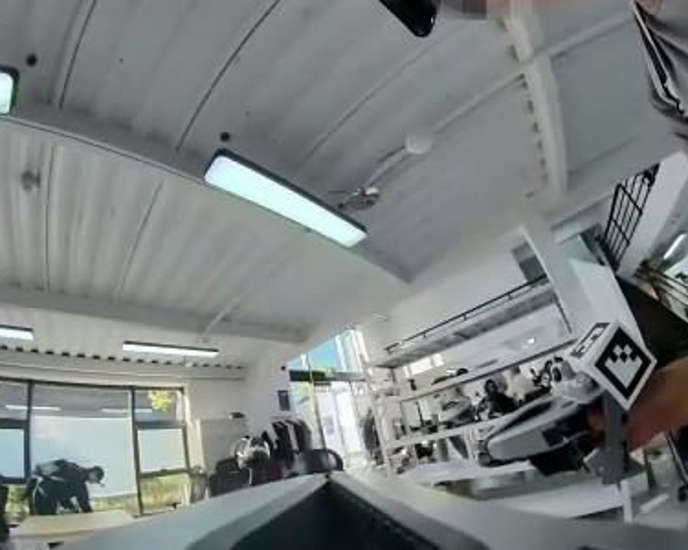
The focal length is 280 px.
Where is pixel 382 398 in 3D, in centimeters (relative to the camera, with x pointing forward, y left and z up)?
(262.5, -41.2, -125.8)

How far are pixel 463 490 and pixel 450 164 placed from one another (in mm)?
2901

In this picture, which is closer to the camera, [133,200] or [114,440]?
[133,200]

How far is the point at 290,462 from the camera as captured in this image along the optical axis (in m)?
4.440

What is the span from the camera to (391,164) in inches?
80.44

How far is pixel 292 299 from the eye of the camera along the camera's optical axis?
11.083ft

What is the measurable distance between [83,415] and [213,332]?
8.613 ft

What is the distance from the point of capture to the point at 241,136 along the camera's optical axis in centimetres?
157.2

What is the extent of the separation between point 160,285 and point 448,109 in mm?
2836

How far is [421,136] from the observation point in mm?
1585

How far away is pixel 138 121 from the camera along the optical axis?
125.7 cm

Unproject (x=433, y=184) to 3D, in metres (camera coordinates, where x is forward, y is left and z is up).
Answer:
(2.337, -0.761, 0.789)

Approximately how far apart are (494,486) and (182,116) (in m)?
4.040

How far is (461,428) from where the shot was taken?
1997mm

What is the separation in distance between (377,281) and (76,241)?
3168 millimetres

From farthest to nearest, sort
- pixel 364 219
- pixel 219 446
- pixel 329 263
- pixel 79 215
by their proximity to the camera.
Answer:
pixel 219 446 > pixel 329 263 > pixel 364 219 > pixel 79 215

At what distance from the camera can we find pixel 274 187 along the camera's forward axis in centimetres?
152.9

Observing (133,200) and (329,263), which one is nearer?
(133,200)

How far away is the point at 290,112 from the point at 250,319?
2678mm

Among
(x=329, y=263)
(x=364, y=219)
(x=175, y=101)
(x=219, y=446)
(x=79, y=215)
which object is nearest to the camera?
(x=175, y=101)

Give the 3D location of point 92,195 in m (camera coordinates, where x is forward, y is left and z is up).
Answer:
(1.456, 1.644, 0.622)

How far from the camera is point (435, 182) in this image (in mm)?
2326

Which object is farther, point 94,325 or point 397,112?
point 94,325
